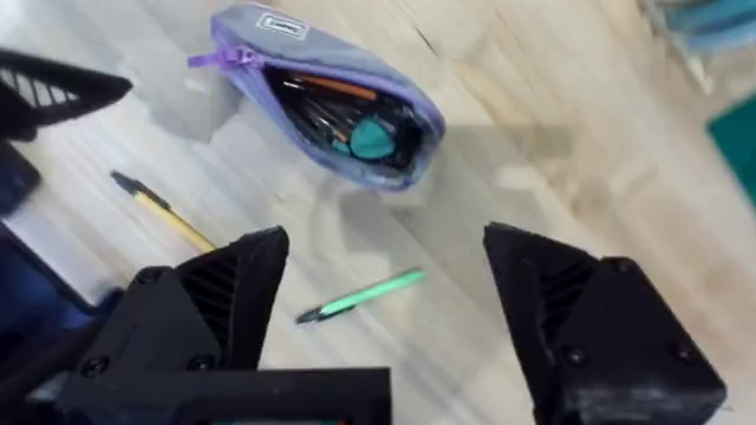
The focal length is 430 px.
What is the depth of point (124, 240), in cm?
45.3
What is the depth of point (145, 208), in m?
0.446
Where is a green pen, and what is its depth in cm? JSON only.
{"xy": [359, 294], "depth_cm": 45.0}
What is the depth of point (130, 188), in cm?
43.6
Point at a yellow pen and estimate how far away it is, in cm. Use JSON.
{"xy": [165, 213], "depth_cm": 44.0}
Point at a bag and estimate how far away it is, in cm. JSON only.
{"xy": [325, 100], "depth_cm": 39.1}
